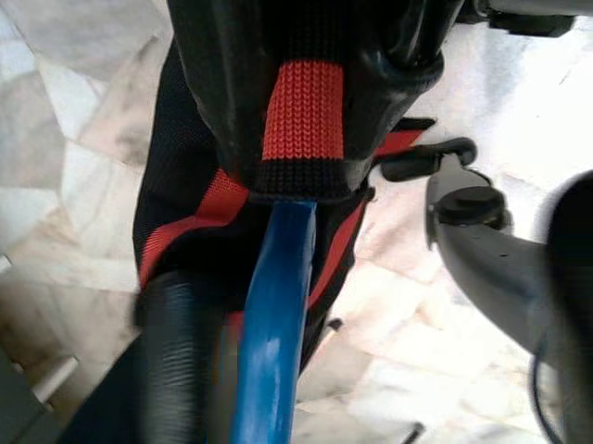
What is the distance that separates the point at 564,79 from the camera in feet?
2.204

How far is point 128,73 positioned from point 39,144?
31.2 centimetres

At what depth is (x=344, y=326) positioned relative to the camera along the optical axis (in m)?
1.008

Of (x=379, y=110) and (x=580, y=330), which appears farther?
(x=580, y=330)

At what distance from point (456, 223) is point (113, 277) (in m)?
0.920

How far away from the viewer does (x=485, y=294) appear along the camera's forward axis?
332 mm

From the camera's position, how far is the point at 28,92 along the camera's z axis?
0.849m

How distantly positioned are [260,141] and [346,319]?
0.969 meters

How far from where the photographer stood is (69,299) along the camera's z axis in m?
1.070

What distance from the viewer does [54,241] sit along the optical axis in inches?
39.39

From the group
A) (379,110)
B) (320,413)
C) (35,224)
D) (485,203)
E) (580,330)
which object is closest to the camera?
(379,110)

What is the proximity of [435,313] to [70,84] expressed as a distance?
1.016 meters

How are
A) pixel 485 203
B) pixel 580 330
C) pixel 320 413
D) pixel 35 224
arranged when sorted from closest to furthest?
pixel 580 330, pixel 485 203, pixel 35 224, pixel 320 413

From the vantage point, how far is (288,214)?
0.085 m

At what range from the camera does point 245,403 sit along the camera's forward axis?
69 millimetres

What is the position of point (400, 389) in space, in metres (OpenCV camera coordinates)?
(0.298, 0.467, 1.066)

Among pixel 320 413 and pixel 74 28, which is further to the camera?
pixel 320 413

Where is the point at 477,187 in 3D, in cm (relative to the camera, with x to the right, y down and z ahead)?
(21.7, -4.8, 44.6)

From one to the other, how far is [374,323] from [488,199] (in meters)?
0.642

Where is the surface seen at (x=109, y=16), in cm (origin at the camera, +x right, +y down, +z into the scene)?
(-38.0, -43.0, 75.2)

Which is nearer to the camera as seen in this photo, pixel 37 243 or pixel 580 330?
pixel 580 330

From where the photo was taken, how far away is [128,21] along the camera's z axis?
0.752 metres

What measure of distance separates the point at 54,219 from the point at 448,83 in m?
0.996
